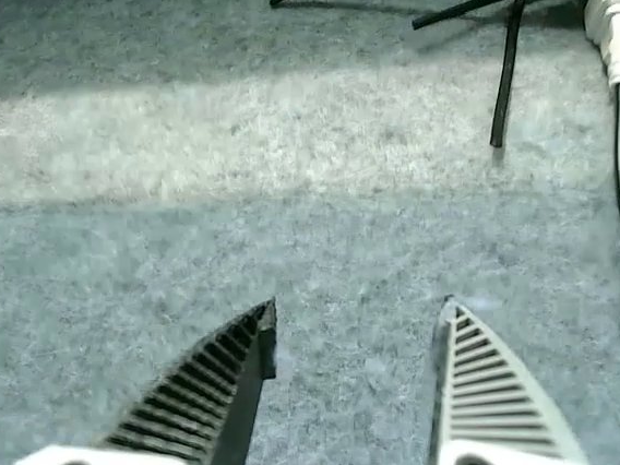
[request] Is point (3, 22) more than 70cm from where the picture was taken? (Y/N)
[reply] N.
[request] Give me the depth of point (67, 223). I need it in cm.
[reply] 23.5cm.
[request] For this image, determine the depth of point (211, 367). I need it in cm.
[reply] 10.3cm.
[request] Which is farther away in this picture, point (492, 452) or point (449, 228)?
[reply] Point (449, 228).
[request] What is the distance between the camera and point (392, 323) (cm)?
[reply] 19.5cm.
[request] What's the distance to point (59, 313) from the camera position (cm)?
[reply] 21.3cm.
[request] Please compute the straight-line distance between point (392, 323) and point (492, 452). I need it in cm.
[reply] 12.0cm.
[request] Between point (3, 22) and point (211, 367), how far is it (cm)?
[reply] 31.6cm.
